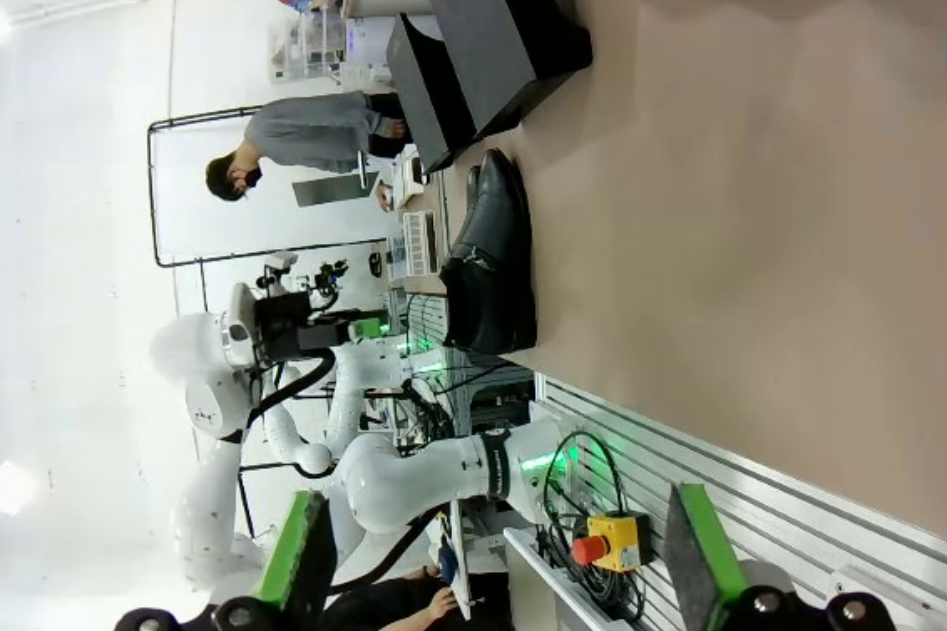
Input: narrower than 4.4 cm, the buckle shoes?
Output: No
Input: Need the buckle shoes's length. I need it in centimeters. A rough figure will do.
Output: 26 cm
